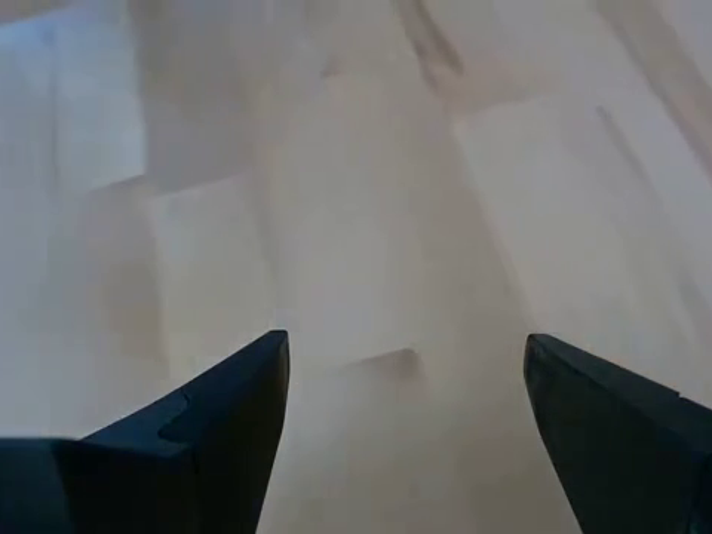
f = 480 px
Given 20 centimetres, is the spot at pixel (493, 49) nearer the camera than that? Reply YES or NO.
NO.
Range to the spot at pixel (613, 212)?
About 20.0 centimetres.
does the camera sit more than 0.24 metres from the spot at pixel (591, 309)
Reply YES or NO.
NO.
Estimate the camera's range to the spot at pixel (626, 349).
About 17.8 centimetres.
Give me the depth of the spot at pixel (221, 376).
About 8.0 centimetres.
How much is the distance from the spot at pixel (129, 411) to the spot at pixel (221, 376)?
About 13.0 centimetres.
